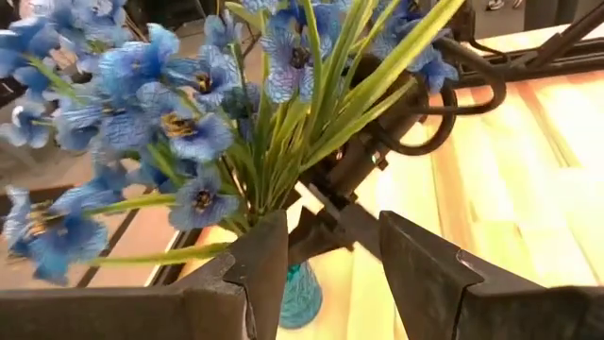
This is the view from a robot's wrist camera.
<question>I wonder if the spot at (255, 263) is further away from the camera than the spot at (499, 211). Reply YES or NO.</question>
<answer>NO</answer>
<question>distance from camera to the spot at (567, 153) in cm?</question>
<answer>Roughly 38.1 centimetres</answer>
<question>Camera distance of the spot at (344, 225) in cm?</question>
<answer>Roughly 21.5 centimetres</answer>
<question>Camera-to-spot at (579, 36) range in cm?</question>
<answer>Roughly 46.0 centimetres</answer>
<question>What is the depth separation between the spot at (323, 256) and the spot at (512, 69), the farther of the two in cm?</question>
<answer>Roughly 14.2 centimetres</answer>
